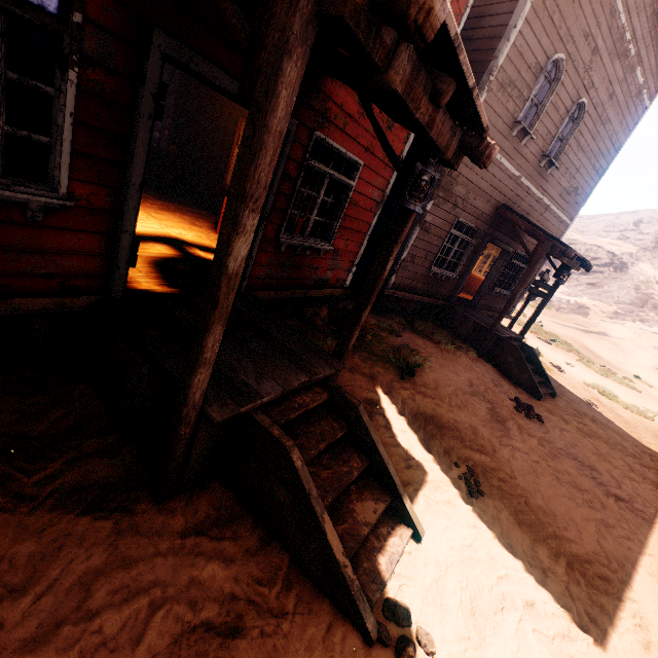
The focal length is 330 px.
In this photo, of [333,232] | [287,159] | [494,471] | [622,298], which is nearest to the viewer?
[287,159]

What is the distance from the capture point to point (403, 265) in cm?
864

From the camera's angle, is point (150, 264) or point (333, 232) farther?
point (333, 232)

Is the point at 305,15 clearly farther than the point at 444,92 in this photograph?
No

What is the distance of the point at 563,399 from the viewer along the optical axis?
9.86 m

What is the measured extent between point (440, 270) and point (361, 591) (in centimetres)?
846

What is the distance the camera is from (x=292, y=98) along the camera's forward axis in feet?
5.42

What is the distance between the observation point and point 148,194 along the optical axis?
314 inches

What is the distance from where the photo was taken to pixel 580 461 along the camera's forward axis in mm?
6535

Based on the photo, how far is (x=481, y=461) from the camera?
16.5ft

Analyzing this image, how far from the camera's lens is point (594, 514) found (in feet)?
16.4

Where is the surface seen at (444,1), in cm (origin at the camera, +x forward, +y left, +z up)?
(137, -48, 136)

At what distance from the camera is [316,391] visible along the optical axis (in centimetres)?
359

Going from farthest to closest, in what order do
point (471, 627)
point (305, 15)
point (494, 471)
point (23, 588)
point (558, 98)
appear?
point (558, 98)
point (494, 471)
point (471, 627)
point (23, 588)
point (305, 15)

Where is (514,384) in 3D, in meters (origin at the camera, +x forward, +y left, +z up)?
(9.33, -5.26, -1.56)

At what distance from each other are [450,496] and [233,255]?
3.88 meters

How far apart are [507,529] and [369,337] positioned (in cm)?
403

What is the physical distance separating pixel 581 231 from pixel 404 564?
69.6 metres

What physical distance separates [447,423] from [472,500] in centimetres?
138

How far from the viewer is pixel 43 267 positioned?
281 centimetres

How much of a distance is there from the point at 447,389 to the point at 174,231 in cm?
598

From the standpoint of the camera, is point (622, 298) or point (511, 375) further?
point (622, 298)

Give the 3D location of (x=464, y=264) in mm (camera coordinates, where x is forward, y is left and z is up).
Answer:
(10094, -4148, 1971)
